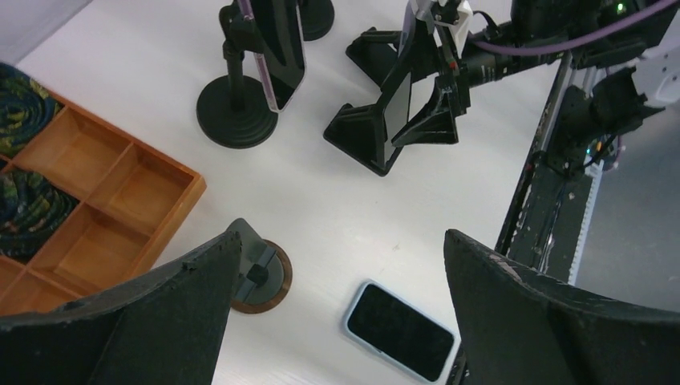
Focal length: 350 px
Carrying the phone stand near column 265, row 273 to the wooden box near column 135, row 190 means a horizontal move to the left in the frame.
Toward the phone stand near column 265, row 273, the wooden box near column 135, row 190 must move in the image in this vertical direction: down.
